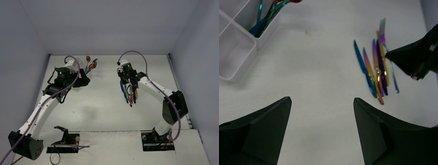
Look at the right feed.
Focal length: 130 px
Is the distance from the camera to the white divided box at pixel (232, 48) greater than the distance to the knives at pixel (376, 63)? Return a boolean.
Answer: false
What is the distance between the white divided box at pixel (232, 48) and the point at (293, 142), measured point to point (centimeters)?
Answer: The direct distance between the white divided box at pixel (232, 48) and the point at (293, 142) works out to 26.3 centimeters.
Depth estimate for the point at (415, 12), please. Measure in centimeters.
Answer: The camera is separated from the point at (415, 12) by 62.3 centimeters.
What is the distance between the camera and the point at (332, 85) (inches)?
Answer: From where the picture was taken, the point at (332, 85) is about 15.9 inches away.
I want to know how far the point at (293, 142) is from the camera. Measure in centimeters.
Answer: The estimated depth of the point at (293, 142) from the camera is 34.4 centimeters.
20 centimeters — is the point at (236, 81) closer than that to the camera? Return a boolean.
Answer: false
